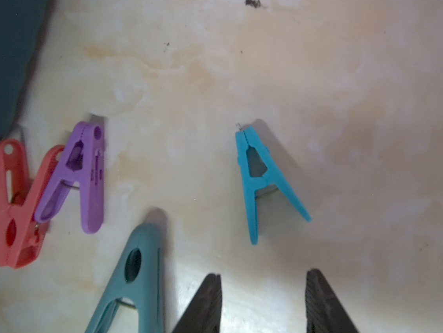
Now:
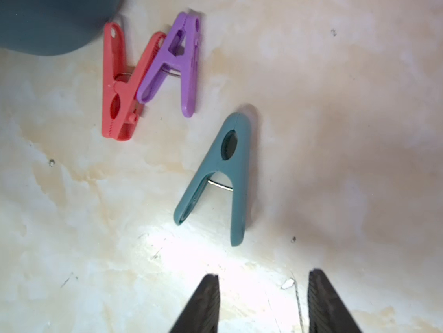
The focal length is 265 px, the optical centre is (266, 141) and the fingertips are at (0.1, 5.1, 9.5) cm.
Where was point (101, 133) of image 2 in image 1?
out of view
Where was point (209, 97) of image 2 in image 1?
[117, 205]
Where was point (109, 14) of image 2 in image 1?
[4, 130]
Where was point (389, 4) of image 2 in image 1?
[291, 93]
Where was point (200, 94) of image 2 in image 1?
[107, 203]
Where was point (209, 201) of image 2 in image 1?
[123, 322]
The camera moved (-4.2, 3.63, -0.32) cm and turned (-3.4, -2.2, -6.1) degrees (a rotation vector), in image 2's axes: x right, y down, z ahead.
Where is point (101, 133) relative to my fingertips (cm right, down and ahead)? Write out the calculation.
Same point in image 1: out of view, so can't triangulate
Depth by eye ≈ 13.5 cm
Right of the camera = (x - centre x) × depth / focal length = (101 - 266) × 13.5 / 265 = -8.4 cm
Down from the camera = (y - centre y) × depth / focal length = (133 - 141) × 13.5 / 265 = -0.4 cm
Offset = (right, down, depth) - fingertips = (-8.4, -0.4, 13.5) - (0.1, 5.1, 9.5) = (-8.5, -5.5, 4.0) cm
Between the fingers? no
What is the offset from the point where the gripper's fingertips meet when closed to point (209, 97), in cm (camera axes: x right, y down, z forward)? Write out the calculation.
Same point in image 1: (117, 205)
Lens distortion: small
Corrected for the turn = (117, 205) rotated by (3.4, 2.2, 6.1) degrees = (127, 172)
Parallax in x = 127 - 209 = -82 px
Pixels from centre = 127 - 266 = -139 px
Depth = (focal length × move right - pixels from centre × move ahead) / parallax = (265 × (-4.2) - (-139) × (-0.32)) / (-82) = (-1113 - 44.48) / (-82) = -1157.48 / (-82) = 14.1 cm
Right of the camera ≈ -3.0 cm
Down from the camera ≈ -2.1 cm
Offset = (right, down, depth) - fingertips = (-3.0, -2.1, 14.1) - (0.1, 5.1, 9.5) = (-3.1, -7.2, 4.6) cm
Between the fingers? no
